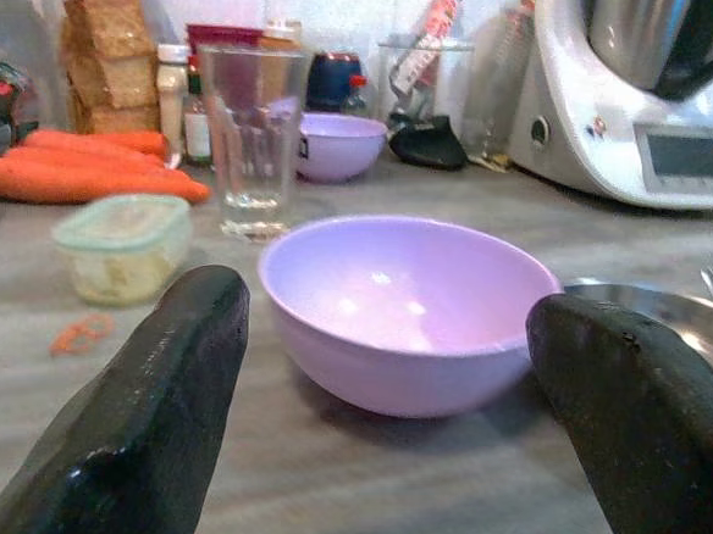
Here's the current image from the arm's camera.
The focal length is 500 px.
Prompt: What's the depth to the purple bowl at column 408, row 309?
Options: 11.2in | 5.3in
Response: 11.2in

Prompt: From where this photo was taken, how far away is the spot at pixel column 648, row 372?
Options: 2.6in | 4.6in
Response: 2.6in

Prompt: What's the distance from my viewpoint to the spot at pixel column 698, row 370?
Options: 12.3in | 5.6in | 2.6in | 26.9in
Response: 2.6in

